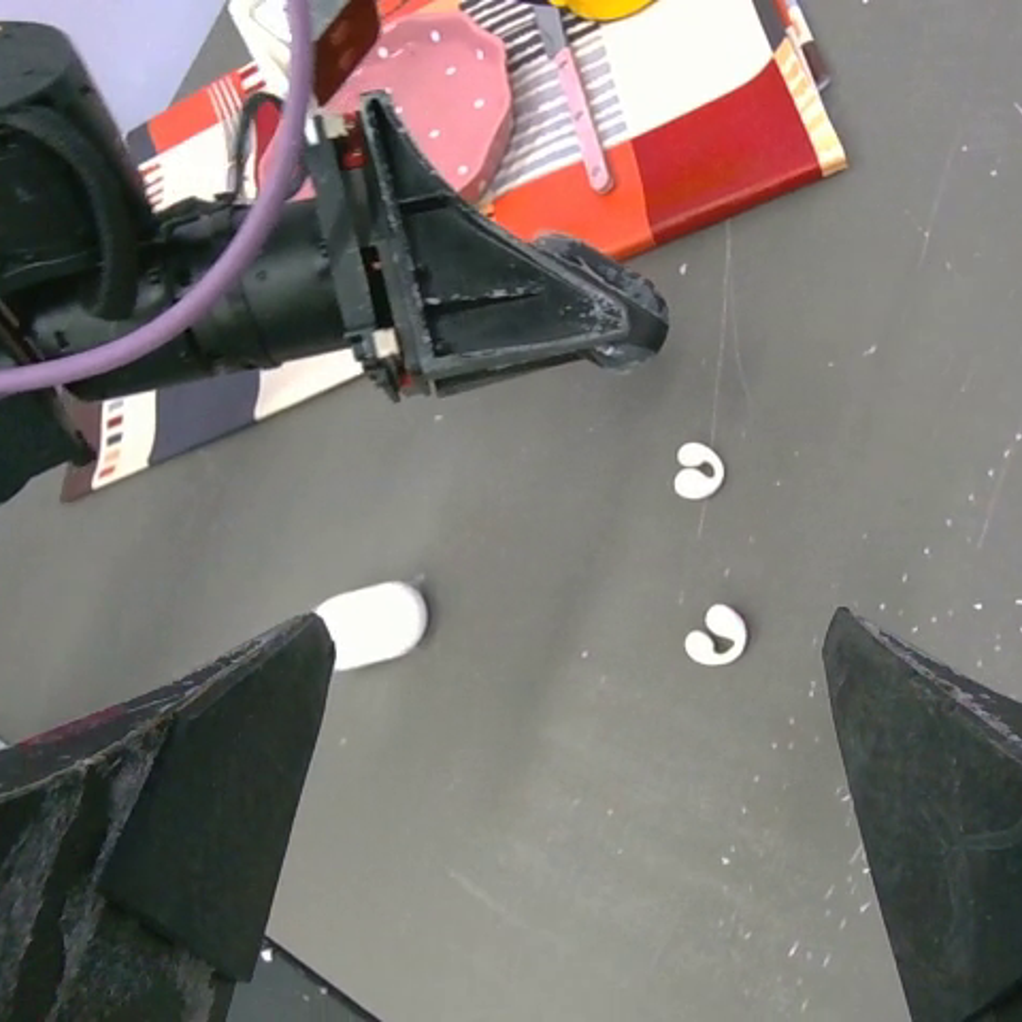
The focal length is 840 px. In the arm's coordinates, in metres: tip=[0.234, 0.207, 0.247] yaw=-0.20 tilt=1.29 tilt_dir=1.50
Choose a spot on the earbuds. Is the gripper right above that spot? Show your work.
Earbuds: pixel (716, 648)
Going straight down, the gripper lands at: (793, 764)
Error right in the picture ≈ -0.030 m
Error up in the picture ≈ 0.051 m
Picture right, in the arm's axes = (cos(yaw), sin(yaw)) = (cos(-0.20), sin(-0.20)) = (0.980, -0.199)
Picture up, in the arm's axes = (-sin(yaw), cos(yaw)) = (0.199, 0.980)
Move = error right × picture right + error up × picture up = -0.030 × (0.980, -0.199) + 0.051 × (0.199, 0.980) = (-0.019, 0.056) m
Target = tip + move = (0.234, 0.207) + (-0.019, 0.056) = (0.215, 0.263) m
Length of the move = √((-0.019)² + 0.056²) = 0.059 m
Lined up (within 0.02 m)? 0.059 ≥ 0.02, so no
